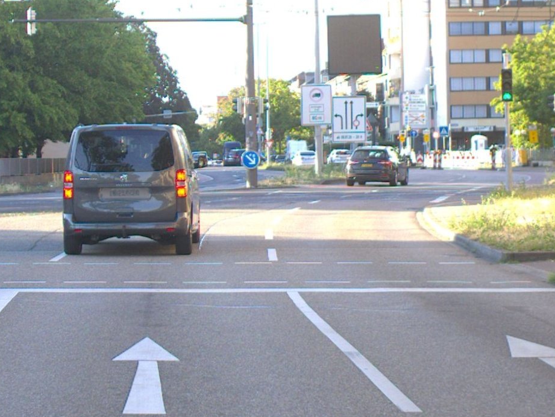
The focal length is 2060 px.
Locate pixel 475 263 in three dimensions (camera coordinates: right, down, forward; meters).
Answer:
(2.69, 0.74, 28.23)

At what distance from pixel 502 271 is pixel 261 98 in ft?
148

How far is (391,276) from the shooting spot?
2553 cm

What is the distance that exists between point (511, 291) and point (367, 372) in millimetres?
8517

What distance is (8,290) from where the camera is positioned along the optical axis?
881 inches

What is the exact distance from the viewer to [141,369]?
1468cm

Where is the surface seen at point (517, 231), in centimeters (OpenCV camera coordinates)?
(380, 36, 3289)

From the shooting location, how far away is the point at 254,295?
2185 centimetres

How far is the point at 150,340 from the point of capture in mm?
16812

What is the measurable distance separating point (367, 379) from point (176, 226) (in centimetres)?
1482

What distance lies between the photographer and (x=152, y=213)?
94.2 ft

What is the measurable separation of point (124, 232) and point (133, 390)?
15389 millimetres

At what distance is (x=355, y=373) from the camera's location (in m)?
14.5

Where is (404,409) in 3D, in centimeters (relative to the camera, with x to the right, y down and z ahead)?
(77, 120, 1251)

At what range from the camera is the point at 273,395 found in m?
13.3

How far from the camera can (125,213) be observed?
28768 mm
